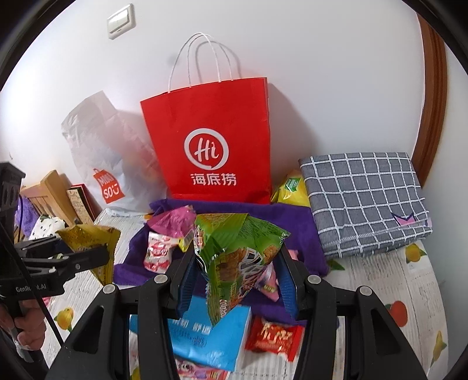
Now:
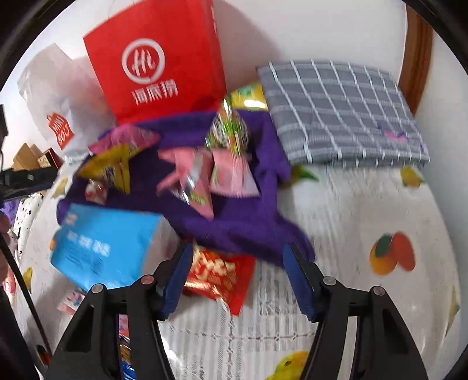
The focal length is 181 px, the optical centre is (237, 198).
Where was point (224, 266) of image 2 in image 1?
[286, 334]
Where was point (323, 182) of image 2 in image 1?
[348, 269]
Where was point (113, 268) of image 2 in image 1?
[214, 345]
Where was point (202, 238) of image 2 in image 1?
[270, 316]
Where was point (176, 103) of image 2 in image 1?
[232, 191]
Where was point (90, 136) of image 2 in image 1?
[142, 202]
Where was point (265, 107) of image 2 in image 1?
[308, 205]
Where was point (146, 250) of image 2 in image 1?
[243, 330]
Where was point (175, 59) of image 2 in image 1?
[238, 155]
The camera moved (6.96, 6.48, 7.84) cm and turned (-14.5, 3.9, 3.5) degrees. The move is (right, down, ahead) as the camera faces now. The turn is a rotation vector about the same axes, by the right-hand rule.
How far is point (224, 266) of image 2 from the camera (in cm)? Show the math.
Same point in image 1: (286, 334)
Lens distortion: too large to triangulate
Depth ≈ 14.1 cm
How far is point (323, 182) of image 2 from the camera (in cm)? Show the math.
Same point in image 1: (348, 269)
Lens distortion: too large to triangulate
Depth ≈ 20.9 cm
